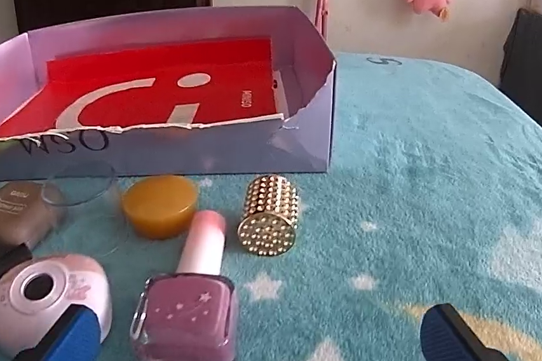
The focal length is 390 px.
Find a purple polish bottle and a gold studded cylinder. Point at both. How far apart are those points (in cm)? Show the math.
Purple polish bottle: pixel (189, 314), depth ≈ 12.3 cm
Gold studded cylinder: pixel (270, 222), depth ≈ 16.2 cm
Offset in the image plane ≈ 3.9 cm
Depth offset = 16.2 − 12.3 = 3.9 cm
Total distance = √(offset in the image plane² + depth offset²) = √(3.9² + 3.9²) = 5.5 cm
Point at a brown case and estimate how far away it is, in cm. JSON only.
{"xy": [13, 222], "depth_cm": 16.5}
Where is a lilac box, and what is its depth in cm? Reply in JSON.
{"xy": [309, 148], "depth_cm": 21.4}
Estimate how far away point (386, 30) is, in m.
1.214
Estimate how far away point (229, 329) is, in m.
0.121
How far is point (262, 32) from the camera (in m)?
0.372
